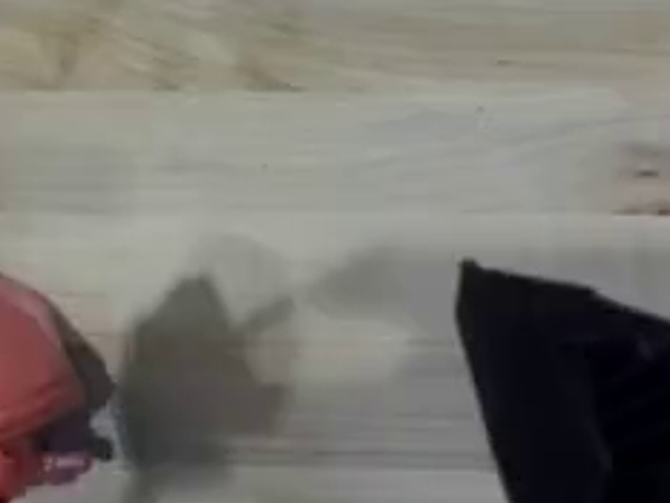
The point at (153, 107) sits 0.390 m from the camera.
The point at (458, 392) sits 0.385 m from the camera.
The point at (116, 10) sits 0.393 m from the camera.
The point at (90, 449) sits 0.375 m from the camera.
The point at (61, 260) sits 0.382 m from the camera.
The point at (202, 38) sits 0.393 m from the camera.
